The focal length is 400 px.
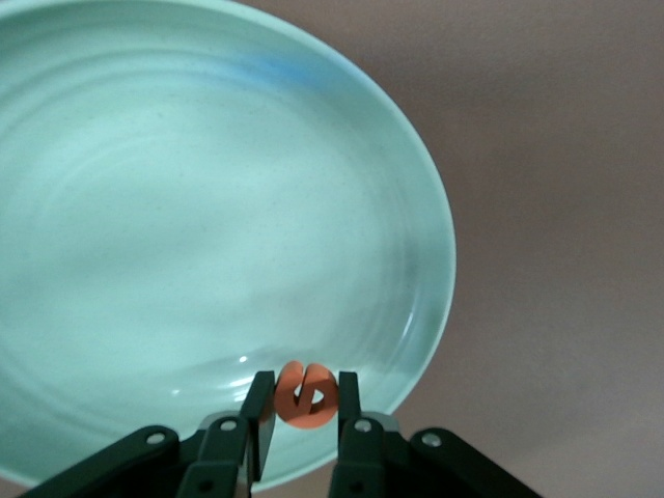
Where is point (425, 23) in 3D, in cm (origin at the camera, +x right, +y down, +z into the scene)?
(3.1, -7.8, 13.7)

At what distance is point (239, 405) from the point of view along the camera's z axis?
0.184 m

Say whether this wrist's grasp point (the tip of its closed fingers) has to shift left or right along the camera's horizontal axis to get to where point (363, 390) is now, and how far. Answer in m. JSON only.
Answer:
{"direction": "right", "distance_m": 0.024}

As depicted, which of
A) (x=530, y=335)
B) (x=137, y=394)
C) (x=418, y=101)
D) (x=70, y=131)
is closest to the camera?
(x=70, y=131)

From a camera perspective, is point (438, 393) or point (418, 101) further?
point (438, 393)

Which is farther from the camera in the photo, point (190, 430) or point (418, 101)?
point (190, 430)

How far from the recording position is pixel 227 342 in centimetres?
17.1

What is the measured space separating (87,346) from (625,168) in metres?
0.240

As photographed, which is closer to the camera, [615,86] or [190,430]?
[615,86]

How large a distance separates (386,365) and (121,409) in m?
0.117

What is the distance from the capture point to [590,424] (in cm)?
25.0

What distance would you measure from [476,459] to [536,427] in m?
0.173

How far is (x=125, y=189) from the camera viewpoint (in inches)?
5.40

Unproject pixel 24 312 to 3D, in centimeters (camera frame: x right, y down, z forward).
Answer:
(-11.5, 2.3, 14.7)

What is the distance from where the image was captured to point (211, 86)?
0.419 ft

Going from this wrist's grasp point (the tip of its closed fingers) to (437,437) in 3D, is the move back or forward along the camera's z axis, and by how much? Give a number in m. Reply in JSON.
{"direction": "back", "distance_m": 0.055}

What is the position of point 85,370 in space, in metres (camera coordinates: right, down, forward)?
(-0.102, 0.049, 0.162)

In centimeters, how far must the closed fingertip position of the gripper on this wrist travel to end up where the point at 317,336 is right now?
2.6

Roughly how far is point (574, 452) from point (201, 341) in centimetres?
24.9

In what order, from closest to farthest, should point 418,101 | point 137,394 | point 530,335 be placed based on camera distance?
point 418,101 < point 137,394 < point 530,335

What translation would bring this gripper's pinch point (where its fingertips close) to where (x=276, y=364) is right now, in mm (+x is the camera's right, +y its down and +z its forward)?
(-15, -9, 16)

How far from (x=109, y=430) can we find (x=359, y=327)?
0.118 m

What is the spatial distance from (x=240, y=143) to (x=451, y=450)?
0.115 meters

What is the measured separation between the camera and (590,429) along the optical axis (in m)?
0.252

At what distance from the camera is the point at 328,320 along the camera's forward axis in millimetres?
175

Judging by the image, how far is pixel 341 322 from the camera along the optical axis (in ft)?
0.575

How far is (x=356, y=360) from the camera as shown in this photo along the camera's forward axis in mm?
181
